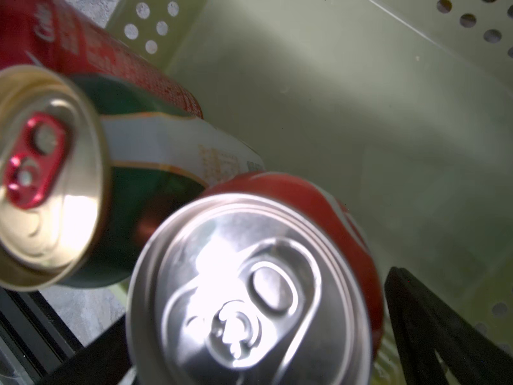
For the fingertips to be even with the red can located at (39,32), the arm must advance 26 mm.
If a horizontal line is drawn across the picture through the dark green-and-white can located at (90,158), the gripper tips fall below it.
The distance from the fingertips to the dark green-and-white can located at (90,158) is 87 mm.
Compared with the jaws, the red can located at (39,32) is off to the left.
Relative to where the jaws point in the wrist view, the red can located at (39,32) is 100 mm up.
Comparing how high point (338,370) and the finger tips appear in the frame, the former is lower.
